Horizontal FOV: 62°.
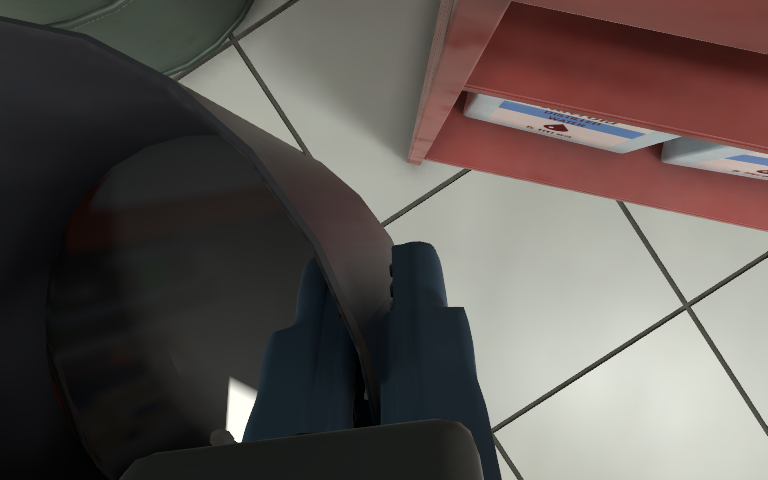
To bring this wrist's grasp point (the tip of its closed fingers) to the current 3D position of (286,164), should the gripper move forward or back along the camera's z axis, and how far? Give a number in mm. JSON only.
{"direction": "back", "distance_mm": 29}

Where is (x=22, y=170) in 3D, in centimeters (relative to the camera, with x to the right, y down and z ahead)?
(-11.3, -2.2, 19.9)

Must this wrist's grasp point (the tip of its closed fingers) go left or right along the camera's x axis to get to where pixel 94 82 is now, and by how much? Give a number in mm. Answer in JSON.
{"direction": "left", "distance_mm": 70}

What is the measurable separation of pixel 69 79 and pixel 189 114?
0.111 ft

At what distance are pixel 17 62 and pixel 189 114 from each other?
4.6cm

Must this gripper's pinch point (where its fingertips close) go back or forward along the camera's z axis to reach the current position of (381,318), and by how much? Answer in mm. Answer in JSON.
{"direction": "back", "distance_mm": 28}

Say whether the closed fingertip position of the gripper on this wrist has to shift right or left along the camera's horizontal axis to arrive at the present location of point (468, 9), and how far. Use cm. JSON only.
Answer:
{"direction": "right", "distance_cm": 3.2}

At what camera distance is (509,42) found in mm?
427

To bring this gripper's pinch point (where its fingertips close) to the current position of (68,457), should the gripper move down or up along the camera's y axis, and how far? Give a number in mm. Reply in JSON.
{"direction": "down", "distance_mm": 66}

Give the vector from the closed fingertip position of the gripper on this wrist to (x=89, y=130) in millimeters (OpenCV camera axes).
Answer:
(-89, -47, 37)

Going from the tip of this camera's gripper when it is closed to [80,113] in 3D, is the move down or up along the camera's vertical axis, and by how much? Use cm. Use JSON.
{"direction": "up", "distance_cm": 5.0}

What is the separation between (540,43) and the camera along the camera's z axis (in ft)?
1.40

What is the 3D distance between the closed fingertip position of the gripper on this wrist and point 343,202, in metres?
0.03

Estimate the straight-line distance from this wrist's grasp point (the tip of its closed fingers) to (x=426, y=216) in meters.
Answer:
0.68

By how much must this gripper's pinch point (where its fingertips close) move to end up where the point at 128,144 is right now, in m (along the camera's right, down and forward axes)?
(-0.084, -0.046, 0.054)

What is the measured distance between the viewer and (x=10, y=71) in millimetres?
151

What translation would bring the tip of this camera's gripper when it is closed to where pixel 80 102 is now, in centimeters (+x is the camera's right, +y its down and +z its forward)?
(-8.2, -5.1, 1.6)

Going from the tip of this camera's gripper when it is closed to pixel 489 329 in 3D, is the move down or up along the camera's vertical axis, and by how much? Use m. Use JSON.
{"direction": "down", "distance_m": 0.103}

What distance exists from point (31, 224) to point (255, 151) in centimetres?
14.7

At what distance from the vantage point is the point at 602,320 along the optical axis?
832 mm
